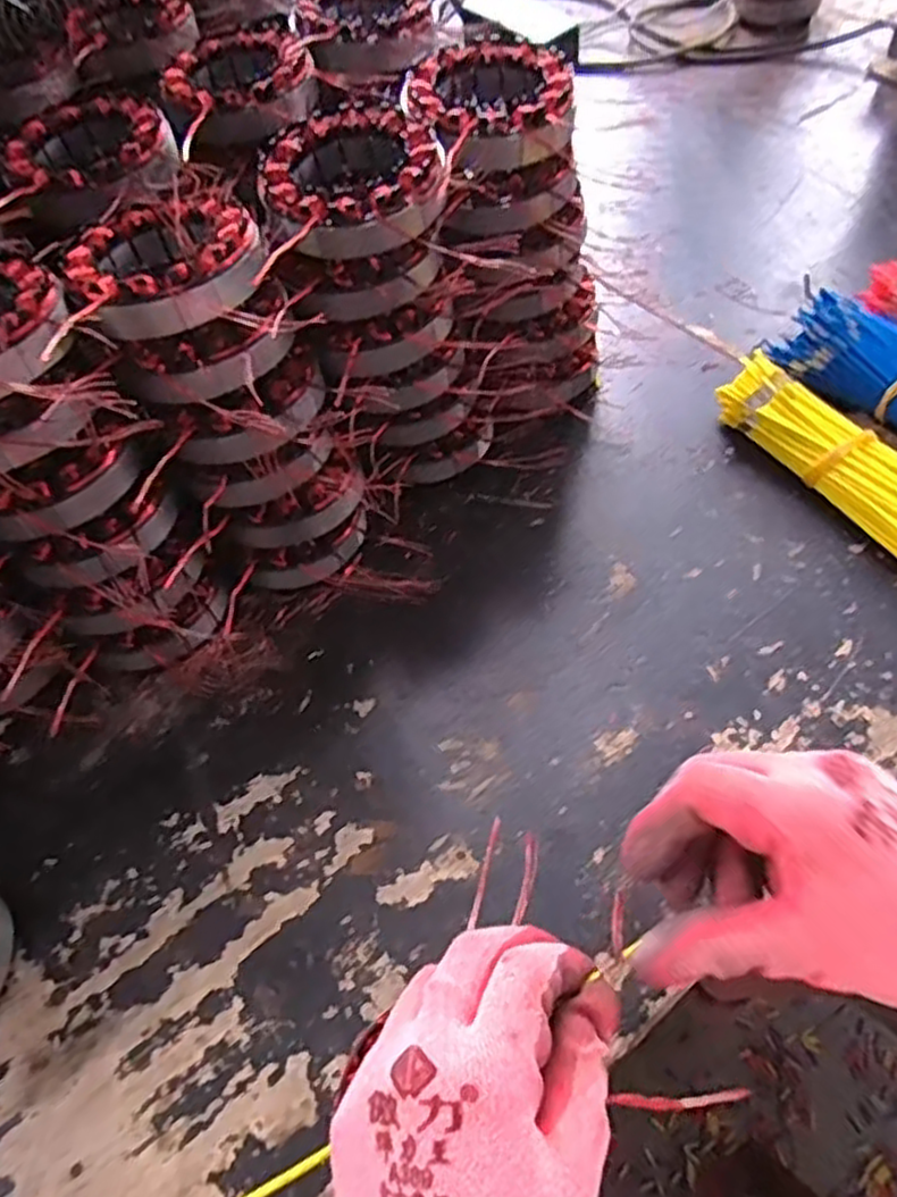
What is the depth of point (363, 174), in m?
0.37
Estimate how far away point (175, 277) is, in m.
0.34
